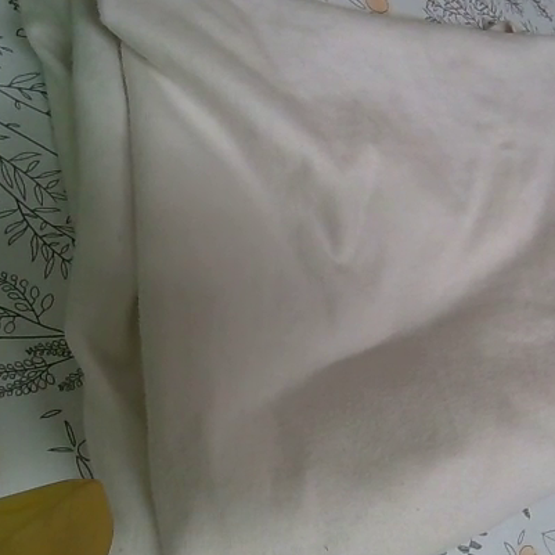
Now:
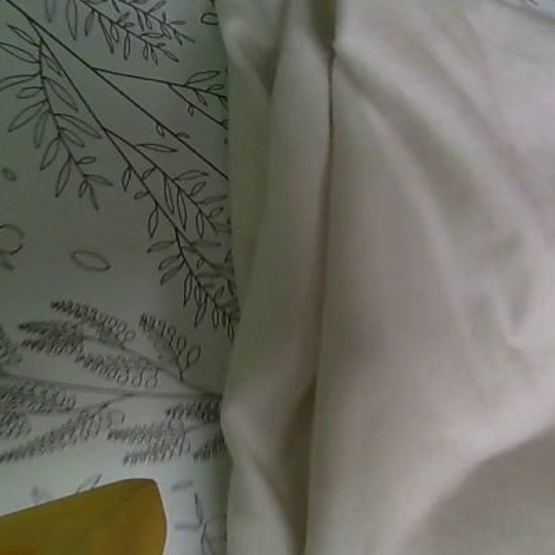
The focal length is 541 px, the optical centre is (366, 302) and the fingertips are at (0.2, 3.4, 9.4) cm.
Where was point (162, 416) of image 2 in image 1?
[23, 355]
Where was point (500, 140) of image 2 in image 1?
[278, 91]
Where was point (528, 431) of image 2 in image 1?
[373, 336]
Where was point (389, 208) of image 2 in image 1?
[186, 150]
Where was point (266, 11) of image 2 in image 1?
[58, 13]
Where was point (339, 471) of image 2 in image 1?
[170, 370]
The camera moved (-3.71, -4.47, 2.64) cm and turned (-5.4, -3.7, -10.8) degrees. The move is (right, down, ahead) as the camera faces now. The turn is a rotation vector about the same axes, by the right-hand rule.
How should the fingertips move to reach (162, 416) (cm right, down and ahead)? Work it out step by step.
In image 1: (23, 355)
Lens distortion: small
With the camera's turn undone = (23, 355) rotated by (5.4, 3.7, 10.8) degrees = (71, 244)
Disparity in y = 244 - 416 = -172 px
Pixels from centre = 244 - 302 = -58 px
Depth = (focal length × move down - pixels from centre × move ahead) / disparity = (541 × (-4.47) - (-58) × 2.64) / (-172) = (-2418.27 - (-153.12)) / (-172) = -2265.15 / (-172) = 13.2 cm
Right of the camera = (x - centre x) × depth / focal length = (162 - 366) × 13.2 / 541 = -5.0 cm
Down from the camera = (y - centre y) × depth / focal length = (416 - 302) × 13.2 / 541 = 2.8 cm
Offset = (right, down, depth) - fingertips = (-5.0, 2.8, 13.2) - (0.2, 3.4, 9.4) = (-5.2, -0.6, 3.8) cm
Between the fingers? no
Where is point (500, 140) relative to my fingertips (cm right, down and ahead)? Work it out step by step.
In image 1: (278, 91)
Lens distortion: small
With the camera's turn undone = (278, 91) rotated by (5.4, 3.7, 10.8) degrees = (358, 21)
Disparity in x = 358 - 500 = -142 px
Pixels from centre = 358 - 366 = -8 px
Depth = (focal length × move right - pixels from centre × move ahead) / disparity = (541 × (-3.71) - (-8) × 2.64) / (-142) = (-2007.11 - (-21.12)) / (-142) = -1985.99 / (-142) = 14.0 cm
Right of the camera = (x - centre x) × depth / focal length = (500 - 366) × 14.0 / 541 = 3.5 cm
Down from the camera = (y - centre y) × depth / focal length = (140 - 302) × 14.0 / 541 = -4.2 cm
Offset = (right, down, depth) - fingertips = (3.5, -4.2, 14.0) - (0.2, 3.4, 9.4) = (3.3, -7.6, 4.6) cm
Between the fingers? no
